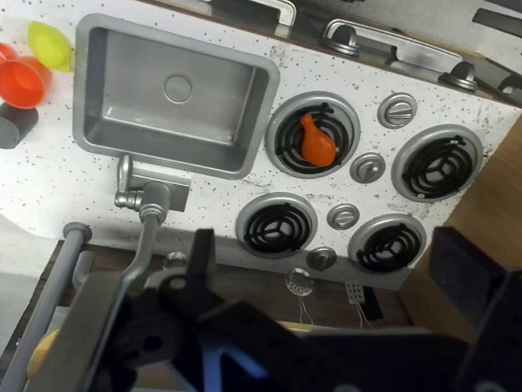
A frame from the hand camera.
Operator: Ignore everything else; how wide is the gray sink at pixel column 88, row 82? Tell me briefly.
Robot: 0.247m or so.
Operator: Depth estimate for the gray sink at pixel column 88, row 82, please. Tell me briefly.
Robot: The depth is 0.505m.
